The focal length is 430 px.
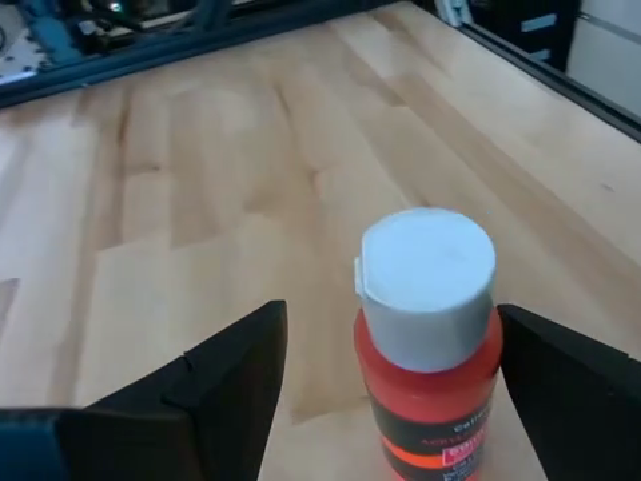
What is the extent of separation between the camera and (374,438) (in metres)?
0.155

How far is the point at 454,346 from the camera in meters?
0.081

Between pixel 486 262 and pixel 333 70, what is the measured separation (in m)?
0.342

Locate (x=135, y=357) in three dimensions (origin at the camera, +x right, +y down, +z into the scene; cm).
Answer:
(-8.4, 5.3, 20.2)

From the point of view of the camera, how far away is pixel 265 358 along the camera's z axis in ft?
0.288

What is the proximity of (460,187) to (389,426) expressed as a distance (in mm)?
168

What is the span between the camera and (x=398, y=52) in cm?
38.4

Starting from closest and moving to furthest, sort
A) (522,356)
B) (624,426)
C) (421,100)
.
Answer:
(624,426), (522,356), (421,100)

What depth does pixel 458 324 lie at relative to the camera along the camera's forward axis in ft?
0.252

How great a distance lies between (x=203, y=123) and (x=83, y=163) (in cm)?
9.4

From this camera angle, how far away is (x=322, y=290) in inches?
8.22

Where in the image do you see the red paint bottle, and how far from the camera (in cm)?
[429,349], 8.1 cm

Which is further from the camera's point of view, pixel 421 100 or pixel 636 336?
pixel 421 100

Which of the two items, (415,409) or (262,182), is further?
(262,182)

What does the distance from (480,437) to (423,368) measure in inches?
1.74

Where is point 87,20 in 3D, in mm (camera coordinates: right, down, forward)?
(-233, -221, 451)

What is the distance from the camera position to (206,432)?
6.3cm

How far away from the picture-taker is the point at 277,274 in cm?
22.2
